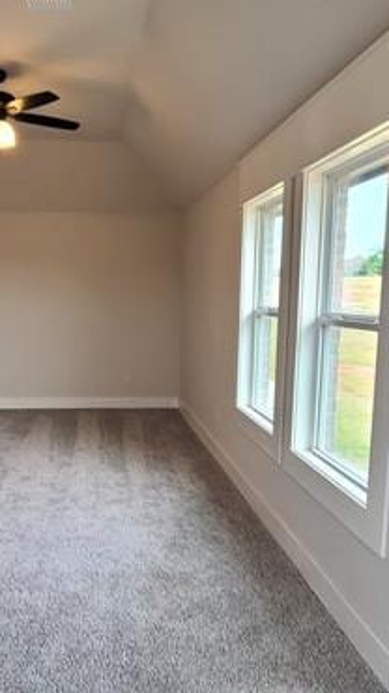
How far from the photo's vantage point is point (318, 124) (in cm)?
270

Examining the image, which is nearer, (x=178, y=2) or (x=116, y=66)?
(x=178, y=2)

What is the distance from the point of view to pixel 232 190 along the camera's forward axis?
172 inches

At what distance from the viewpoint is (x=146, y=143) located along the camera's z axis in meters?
5.18

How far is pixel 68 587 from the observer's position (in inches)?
99.2

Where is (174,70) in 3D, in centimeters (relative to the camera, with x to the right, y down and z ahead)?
(-14, -165, 359)

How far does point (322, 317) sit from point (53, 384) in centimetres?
444

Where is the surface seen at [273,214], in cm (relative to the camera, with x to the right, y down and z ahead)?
(50, -85, 394)

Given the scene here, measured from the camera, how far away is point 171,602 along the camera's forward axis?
2428 mm

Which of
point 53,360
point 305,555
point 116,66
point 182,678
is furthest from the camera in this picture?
point 53,360

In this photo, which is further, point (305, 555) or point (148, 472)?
point (148, 472)

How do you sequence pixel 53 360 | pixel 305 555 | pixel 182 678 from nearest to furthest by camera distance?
1. pixel 182 678
2. pixel 305 555
3. pixel 53 360

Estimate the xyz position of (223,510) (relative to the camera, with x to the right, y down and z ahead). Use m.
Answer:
(0.16, 1.03, 3.54)

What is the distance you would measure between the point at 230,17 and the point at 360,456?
79.9 inches

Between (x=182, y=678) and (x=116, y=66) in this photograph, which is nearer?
(x=182, y=678)

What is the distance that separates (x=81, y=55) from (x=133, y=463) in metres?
2.91

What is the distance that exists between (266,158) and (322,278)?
3.20ft

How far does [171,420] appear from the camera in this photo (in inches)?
242

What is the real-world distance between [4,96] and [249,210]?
5.85 ft

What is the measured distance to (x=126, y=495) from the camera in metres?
3.76

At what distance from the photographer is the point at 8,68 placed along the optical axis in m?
3.79

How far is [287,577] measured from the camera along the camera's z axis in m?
2.69

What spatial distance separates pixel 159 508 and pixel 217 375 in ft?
5.14
